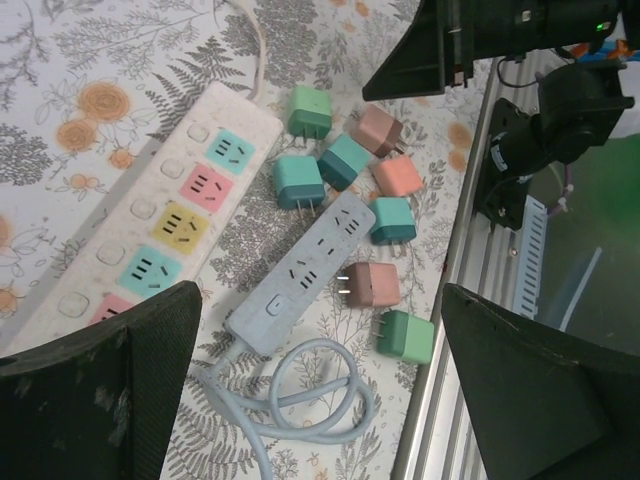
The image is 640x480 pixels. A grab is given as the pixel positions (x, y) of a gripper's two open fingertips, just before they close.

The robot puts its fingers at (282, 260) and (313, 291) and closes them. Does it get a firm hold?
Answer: No

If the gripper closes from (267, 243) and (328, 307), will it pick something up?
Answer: Yes

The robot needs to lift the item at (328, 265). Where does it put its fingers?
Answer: [[264, 257], [318, 307]]

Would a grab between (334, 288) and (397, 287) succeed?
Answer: Yes

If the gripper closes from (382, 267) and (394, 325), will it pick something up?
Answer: No

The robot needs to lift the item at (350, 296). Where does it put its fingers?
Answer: [[354, 321], [381, 255]]

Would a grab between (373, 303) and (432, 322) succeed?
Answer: No

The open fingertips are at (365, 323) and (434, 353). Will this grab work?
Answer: Yes

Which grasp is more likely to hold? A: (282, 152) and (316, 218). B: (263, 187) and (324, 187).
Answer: B

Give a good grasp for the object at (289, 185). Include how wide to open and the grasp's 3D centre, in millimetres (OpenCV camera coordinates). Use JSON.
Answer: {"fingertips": [[279, 218], [306, 153]], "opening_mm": 80, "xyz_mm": [-22, -55, 386]}

